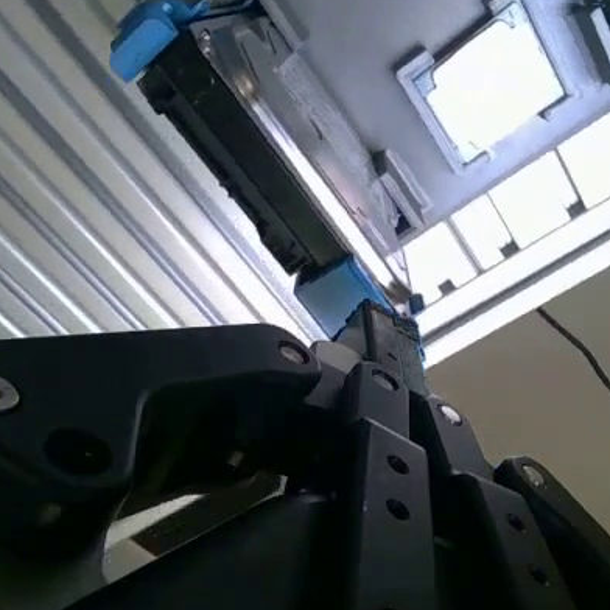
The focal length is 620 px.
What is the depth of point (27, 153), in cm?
30.3
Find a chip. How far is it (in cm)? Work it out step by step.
Location: (492, 86)
Edges: (439, 121), (542, 47)
Span in pixels = sqrt((542 - 439)**2 + (121 - 47)**2) = 127 px
Actual span ~ 5.2 cm
Depth = focal length * actual span / span in pixels = 620 * 5.2 / 127 = 25.4 cm
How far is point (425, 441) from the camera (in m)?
0.118
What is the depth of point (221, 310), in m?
0.352
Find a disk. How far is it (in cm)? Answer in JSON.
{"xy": [251, 140], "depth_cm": 15.4}
